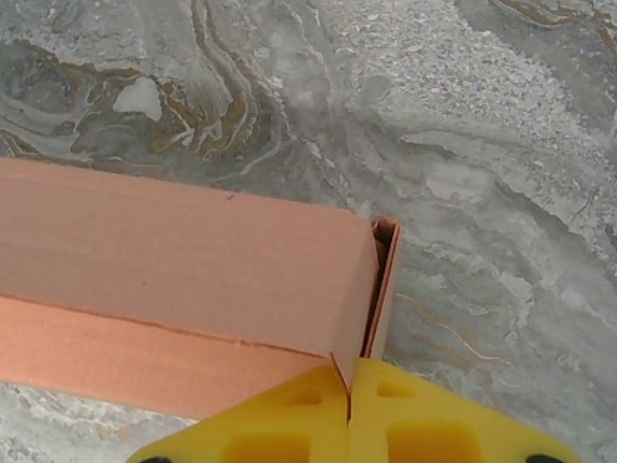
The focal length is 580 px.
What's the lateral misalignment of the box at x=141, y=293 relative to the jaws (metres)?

left by 0.033 m

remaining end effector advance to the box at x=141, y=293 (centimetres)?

0.6 cm

